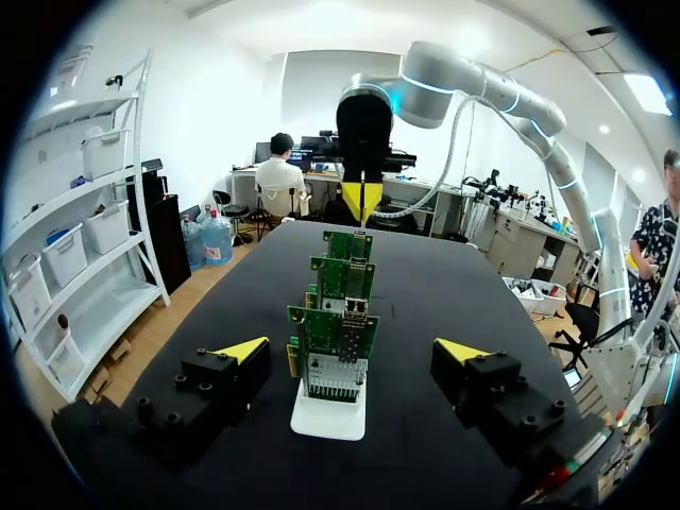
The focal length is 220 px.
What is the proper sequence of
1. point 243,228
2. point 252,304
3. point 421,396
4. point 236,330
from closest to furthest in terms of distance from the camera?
point 421,396
point 236,330
point 252,304
point 243,228

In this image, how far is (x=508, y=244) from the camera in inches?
64.60

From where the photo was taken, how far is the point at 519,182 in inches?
97.20

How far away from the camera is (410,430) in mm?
192

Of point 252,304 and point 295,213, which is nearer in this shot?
point 252,304

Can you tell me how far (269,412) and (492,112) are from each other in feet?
11.950

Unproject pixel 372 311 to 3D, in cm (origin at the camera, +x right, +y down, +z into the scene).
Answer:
(3.8, 9.0, 38.1)

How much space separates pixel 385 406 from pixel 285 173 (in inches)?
81.63

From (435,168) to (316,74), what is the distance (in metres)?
2.145

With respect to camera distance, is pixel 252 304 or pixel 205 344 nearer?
pixel 205 344

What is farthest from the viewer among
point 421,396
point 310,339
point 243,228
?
point 243,228

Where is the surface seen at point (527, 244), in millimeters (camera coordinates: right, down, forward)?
(1582, -134, 1535)

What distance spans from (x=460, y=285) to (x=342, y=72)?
3.166 metres

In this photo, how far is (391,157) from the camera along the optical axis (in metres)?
0.270

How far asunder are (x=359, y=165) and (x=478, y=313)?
1.187ft

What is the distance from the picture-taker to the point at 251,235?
241.7 cm

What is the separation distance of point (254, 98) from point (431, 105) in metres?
3.282

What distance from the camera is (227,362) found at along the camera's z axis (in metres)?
0.066

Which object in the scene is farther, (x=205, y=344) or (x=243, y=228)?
(x=243, y=228)

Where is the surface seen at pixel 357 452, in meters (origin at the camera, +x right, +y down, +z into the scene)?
(0.007, 0.199, 0.168)

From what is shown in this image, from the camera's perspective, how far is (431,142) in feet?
8.406

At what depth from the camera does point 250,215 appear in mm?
2836

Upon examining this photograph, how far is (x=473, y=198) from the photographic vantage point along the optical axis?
2.256 meters
